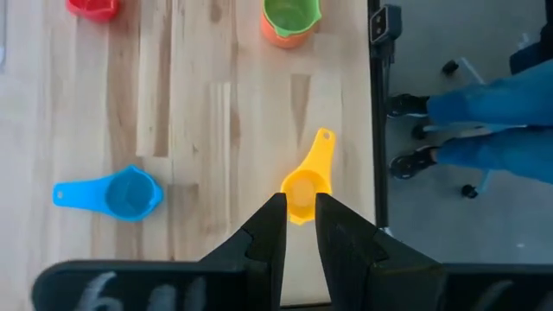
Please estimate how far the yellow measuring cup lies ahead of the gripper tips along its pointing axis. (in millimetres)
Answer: 268
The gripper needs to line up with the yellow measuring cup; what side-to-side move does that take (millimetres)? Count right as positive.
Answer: +28
